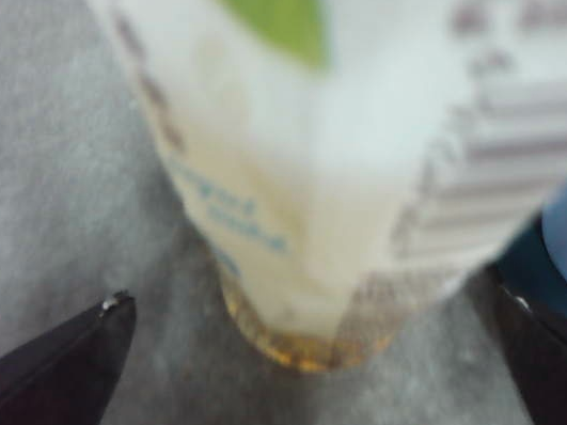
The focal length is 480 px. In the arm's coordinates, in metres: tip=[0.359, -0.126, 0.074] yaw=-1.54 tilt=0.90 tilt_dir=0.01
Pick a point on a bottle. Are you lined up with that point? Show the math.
Bottle: pixel (319, 142)
Going straight down, the gripper lands at: (320, 302)
Gap right in the picture ~ -0.002 m
Gap up in the picture ~ -0.007 m (measured in the arm's xy plane; from this camera angle, the point appears above the landing spot)
Picture right, in the arm's axes = (cos(yaw), sin(yaw)) = (cos(-1.54), sin(-1.54)) = (0.031, -1.000)
Picture up, in the arm's axes = (-sin(yaw), cos(yaw)) = (1.000, 0.031)
Move = gap right * picture right + gap up * picture up = -0.002 * (0.031, -1.000) + (-0.007) * (1.000, 0.031) = (-0.007, 0.002) m
Target = tip + move = (0.359, -0.126) + (-0.007, 0.002) = (0.352, -0.124) m
Length of the move = sqrt((-0.007)**2 + 0.002**2) = 0.007 m
Lined up (within 0.02 m)? 0.007 < 0.02, so yes
